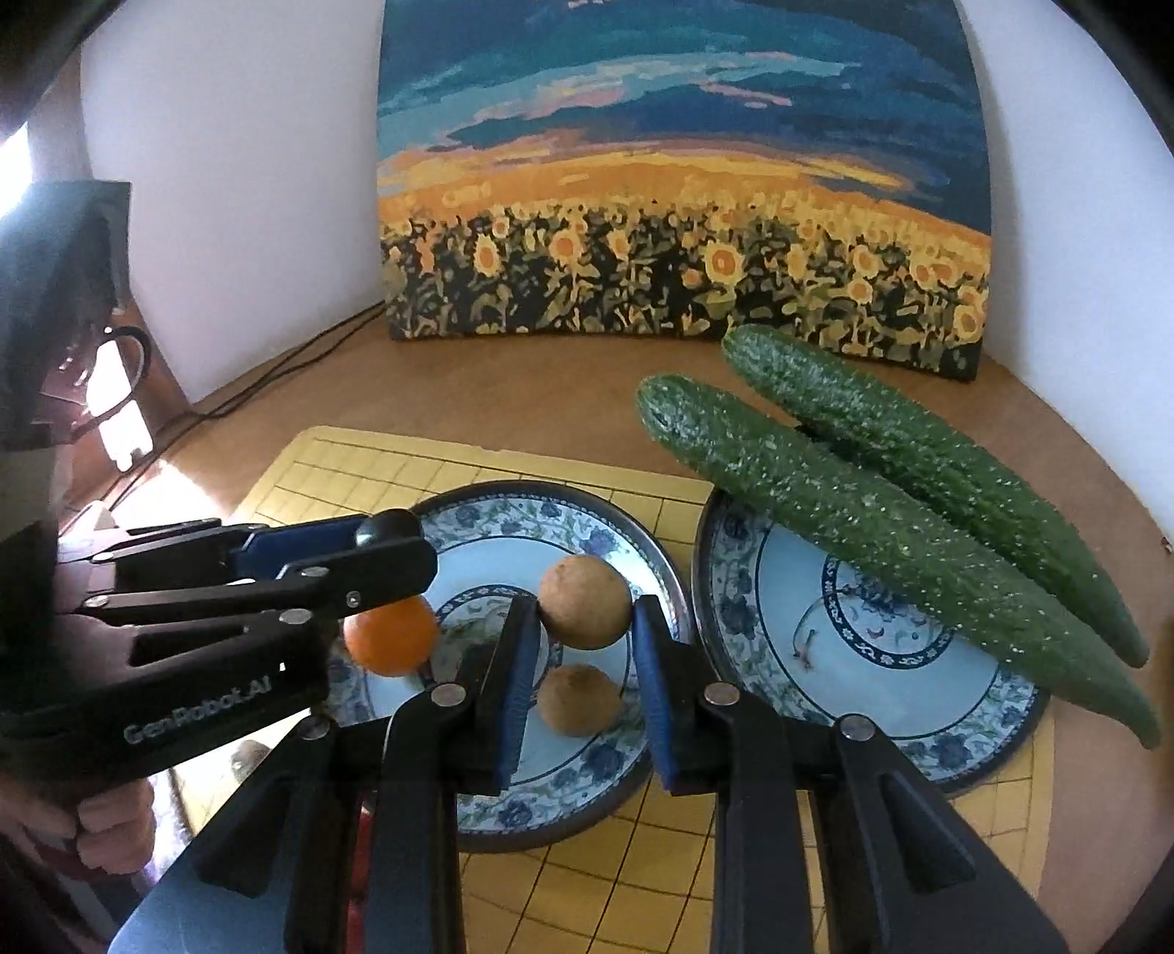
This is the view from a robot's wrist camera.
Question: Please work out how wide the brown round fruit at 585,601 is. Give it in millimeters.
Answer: 24 mm

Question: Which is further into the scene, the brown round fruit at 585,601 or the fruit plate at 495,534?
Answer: The fruit plate

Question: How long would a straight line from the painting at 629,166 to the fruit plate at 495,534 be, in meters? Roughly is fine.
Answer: 0.26 m

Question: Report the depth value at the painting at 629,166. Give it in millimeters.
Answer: 249 mm

